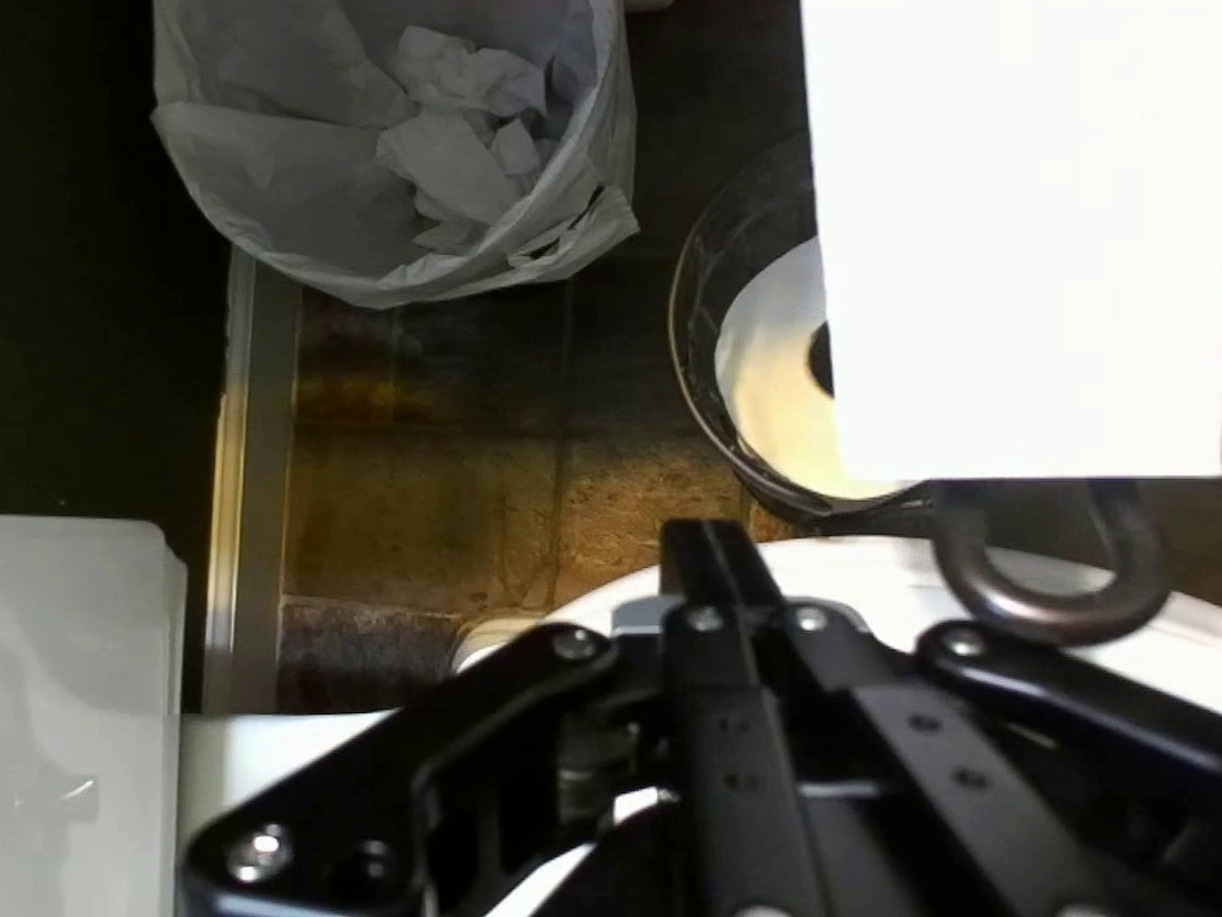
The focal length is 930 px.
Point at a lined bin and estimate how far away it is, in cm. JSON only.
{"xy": [293, 178], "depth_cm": 61.6}
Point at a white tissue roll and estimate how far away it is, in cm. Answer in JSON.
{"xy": [1020, 242], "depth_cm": 13.3}
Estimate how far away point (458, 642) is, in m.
0.77
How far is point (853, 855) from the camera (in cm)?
8.7
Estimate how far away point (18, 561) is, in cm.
33.0
